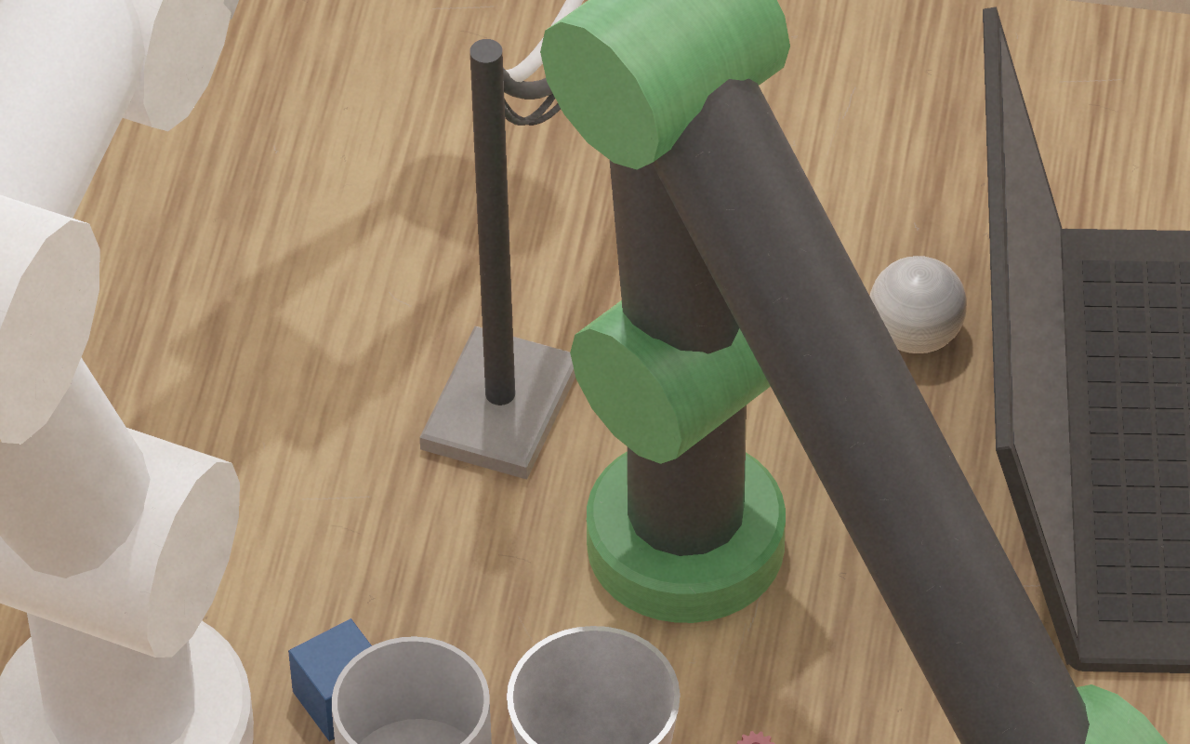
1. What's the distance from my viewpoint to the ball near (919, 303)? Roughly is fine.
about 2.7 metres
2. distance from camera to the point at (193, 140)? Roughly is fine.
about 2.9 metres
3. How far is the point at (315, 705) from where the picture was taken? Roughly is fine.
about 2.6 metres
